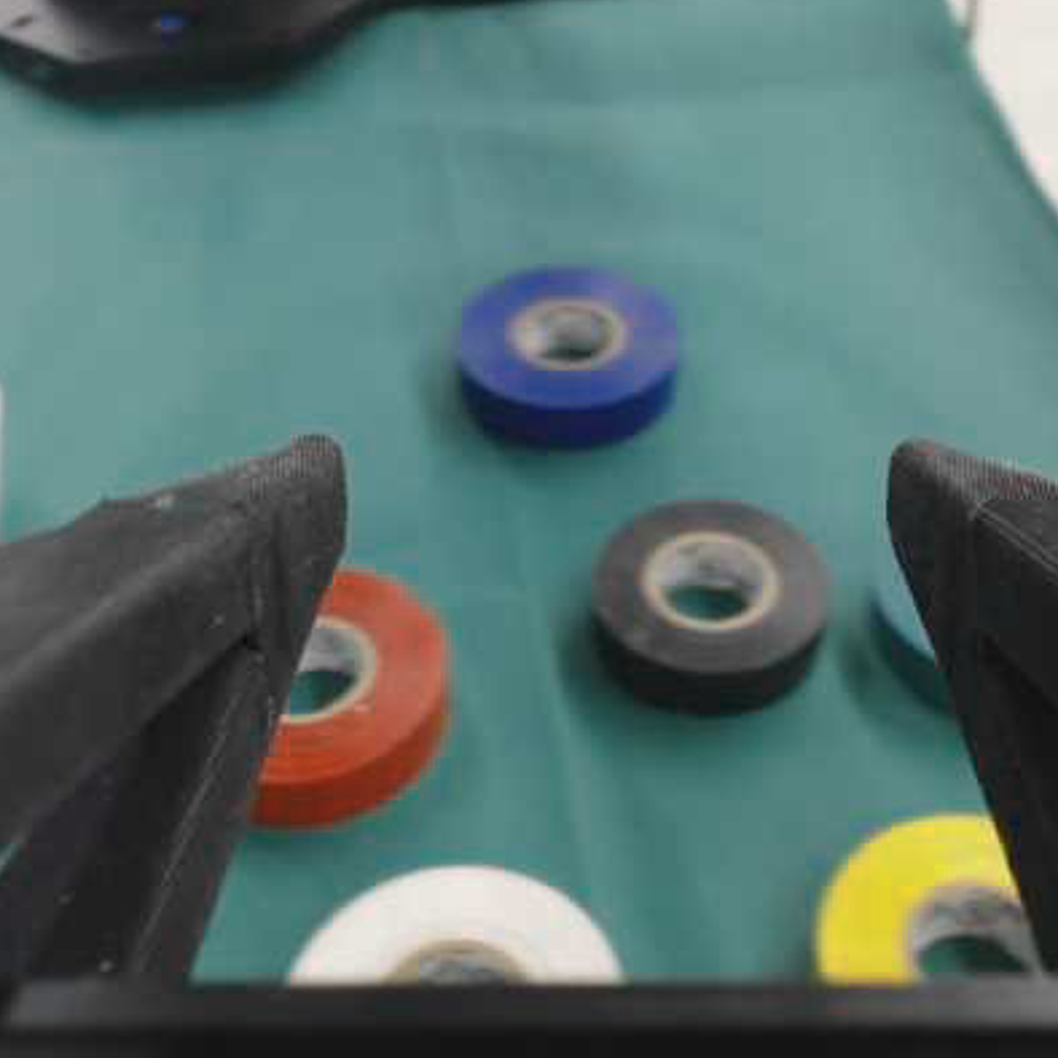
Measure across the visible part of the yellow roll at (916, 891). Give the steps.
Actual size ~ 2.9 cm
Edge pixels: (907, 823), (924, 948)
Size in the image = sqrt((924 - 907)**2 + (948 - 823)**2) = 126 px
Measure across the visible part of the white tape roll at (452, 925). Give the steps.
Actual size ~ 6.2 cm
Edge pixels: (326, 926), (594, 926)
Size in the image = 594 - 326 = 268 px
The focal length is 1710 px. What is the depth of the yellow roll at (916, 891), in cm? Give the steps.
Depth = focal length * actual size / size in the image = 1710 * 2.9 / 126 = 39.4 cm
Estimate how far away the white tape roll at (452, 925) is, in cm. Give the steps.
Depth = focal length * actual size / size in the image = 1710 * 6.2 / 268 = 39.6 cm
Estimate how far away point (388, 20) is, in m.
0.752
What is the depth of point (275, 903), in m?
0.418
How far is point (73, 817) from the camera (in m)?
0.132
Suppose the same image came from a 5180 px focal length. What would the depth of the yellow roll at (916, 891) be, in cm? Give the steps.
Depth = focal length * actual size / size in the image = 5180 * 2.9 / 126 = 119.2 cm
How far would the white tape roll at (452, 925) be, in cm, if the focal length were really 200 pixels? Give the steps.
Depth = focal length * actual size / size in the image = 200 * 6.2 / 268 = 4.6 cm
